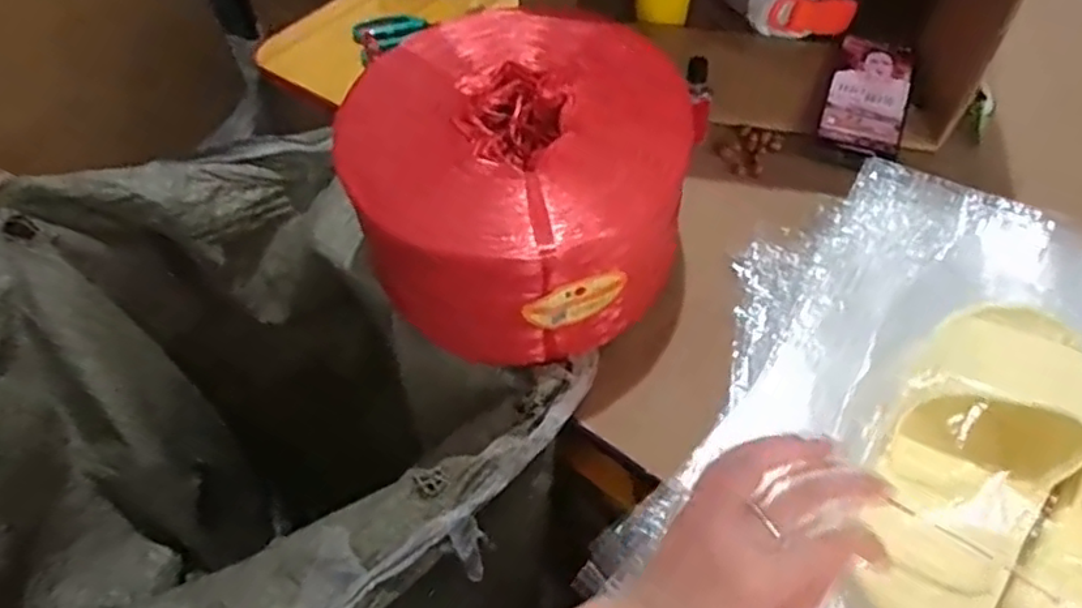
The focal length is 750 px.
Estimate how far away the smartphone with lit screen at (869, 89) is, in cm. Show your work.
Edge pixels: (885, 44), (856, 153)
Physical size ≈ 10.9 cm
Apparent size = √((885 - 856)² + (153 - 44)²) = 113 px
Distance = focal length × physical size / apparent size = 750 × 10.9 / 113 = 72.3 cm
